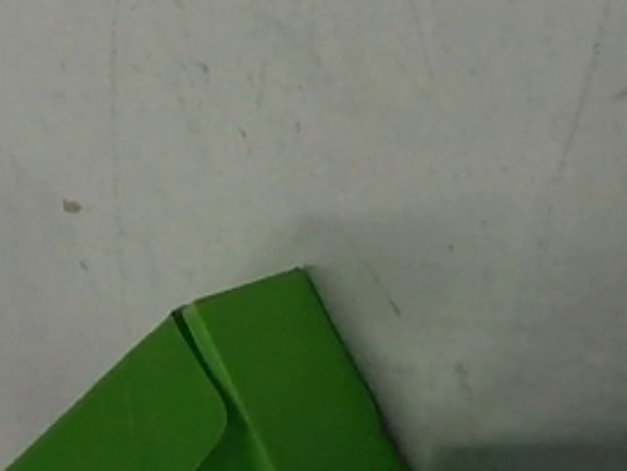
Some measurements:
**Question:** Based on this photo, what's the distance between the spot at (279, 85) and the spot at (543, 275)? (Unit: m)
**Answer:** 0.063 meters

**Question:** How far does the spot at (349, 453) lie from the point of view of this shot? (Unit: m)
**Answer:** 0.160 meters

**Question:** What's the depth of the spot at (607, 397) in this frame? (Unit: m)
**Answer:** 0.125 meters

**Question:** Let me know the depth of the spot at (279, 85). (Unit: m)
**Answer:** 0.165 meters

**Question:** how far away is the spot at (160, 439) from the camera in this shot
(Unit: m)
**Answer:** 0.160 meters

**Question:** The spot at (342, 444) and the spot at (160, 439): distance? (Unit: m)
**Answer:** 0.030 meters

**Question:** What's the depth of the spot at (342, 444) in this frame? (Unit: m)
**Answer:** 0.160 meters

